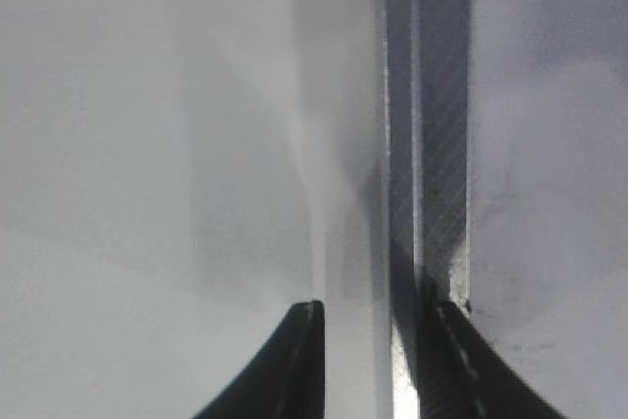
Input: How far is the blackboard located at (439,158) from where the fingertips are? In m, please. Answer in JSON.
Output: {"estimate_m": 0.043}
